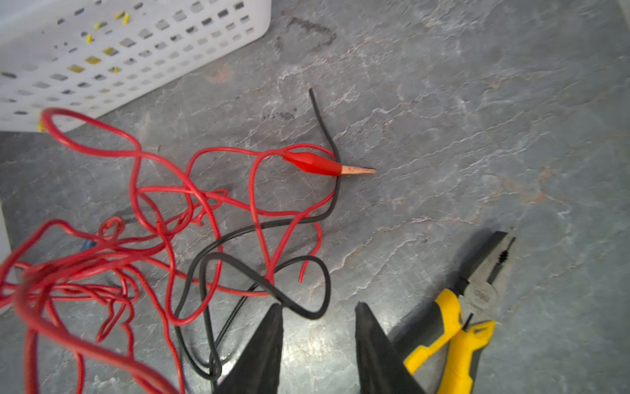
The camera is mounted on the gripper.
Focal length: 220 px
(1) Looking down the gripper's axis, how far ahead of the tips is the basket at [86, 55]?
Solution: The basket at [86, 55]: 7.1 centimeters.
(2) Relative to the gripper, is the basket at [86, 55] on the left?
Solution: Yes.
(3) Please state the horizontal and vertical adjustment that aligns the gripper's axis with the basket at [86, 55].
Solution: Move the gripper 11.9 centimeters left and 9.4 centimeters up.
